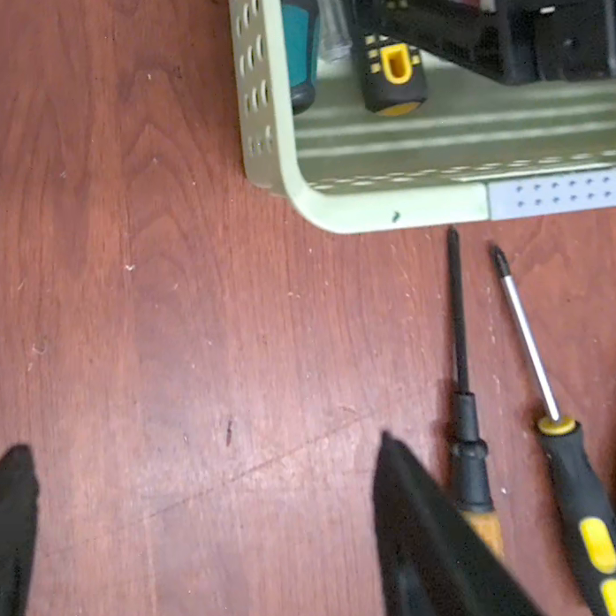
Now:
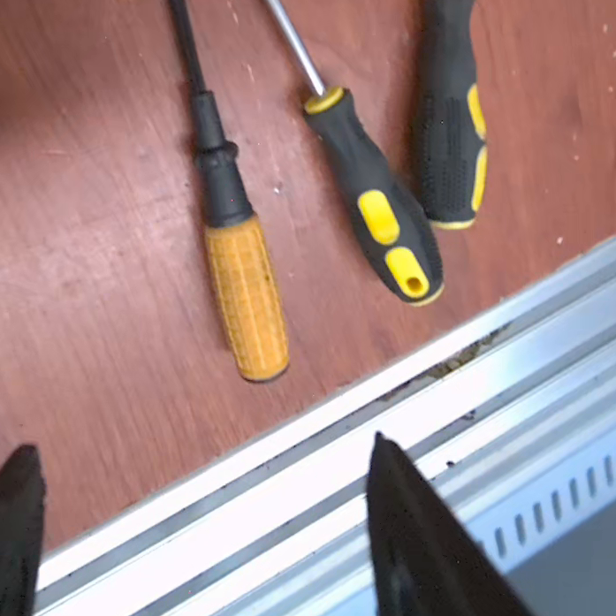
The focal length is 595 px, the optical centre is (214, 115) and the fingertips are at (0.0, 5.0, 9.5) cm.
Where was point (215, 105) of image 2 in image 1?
[474, 405]
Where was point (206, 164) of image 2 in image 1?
[463, 453]
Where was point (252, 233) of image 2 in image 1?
[494, 525]
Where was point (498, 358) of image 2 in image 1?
out of view
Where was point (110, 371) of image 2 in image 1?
[345, 615]
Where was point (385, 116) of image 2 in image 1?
[599, 452]
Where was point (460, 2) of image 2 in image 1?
out of view
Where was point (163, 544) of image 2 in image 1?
out of view
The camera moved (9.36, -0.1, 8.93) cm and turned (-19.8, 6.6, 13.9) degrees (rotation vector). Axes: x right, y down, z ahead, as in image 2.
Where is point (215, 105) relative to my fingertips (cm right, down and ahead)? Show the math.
Match in image 1: (474, 405)
Lens distortion: small
With the camera's turn undone = (474, 405) rotated by (19.8, -6.6, -13.9) degrees = (410, 122)
Disparity in x = 410 - 215 = 195 px
Pixels from centre = 410 - 214 = 196 px
Depth = (focal length × move right - pixels from centre × move ahead) / disparity = (595 × 9.36 - 196 × 8.93) / 195 = (5569.2 - 1750.28) / 195 = 3818.92 / 195 = 19.6 cm
Right of the camera = (x - centre x) × depth / focal length = (215 - 214) × 19.6 / 595 = 0.0 cm
Down from the camera = (y - centre y) × depth / focal length = (105 - 115) × 19.6 / 595 = -0.3 cm
Offset = (right, down, depth) - fingertips = (0.0, -0.3, 19.6) - (0.0, 5.0, 9.5) = (0.0, -5.3, 10.1) cm
Between the fingers? no
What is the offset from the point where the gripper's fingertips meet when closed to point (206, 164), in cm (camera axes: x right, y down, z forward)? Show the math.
Match in image 1: (463, 453)
Lens distortion: small
With the camera's turn undone = (463, 453) rotated by (19.8, -6.6, -13.9) degrees = (405, 162)
Disparity in x = 405 - 206 = 199 px
Pixels from centre = 405 - 214 = 191 px
Depth = (focal length × move right - pixels from centre × move ahead) / disparity = (595 × 9.36 - 191 × 8.93) / 199 = (5569.2 - 1705.63) / 199 = 3863.57 / 199 = 19.4 cm
Right of the camera = (x - centre x) × depth / focal length = (206 - 214) × 19.4 / 595 = -0.3 cm
Down from the camera = (y - centre y) × depth / focal length = (164 - 115) × 19.4 / 595 = 1.6 cm
Offset = (right, down, depth) - fingertips = (-0.3, 1.6, 19.4) - (0.0, 5.0, 9.5) = (-0.3, -3.4, 9.9) cm
Between the fingers? no
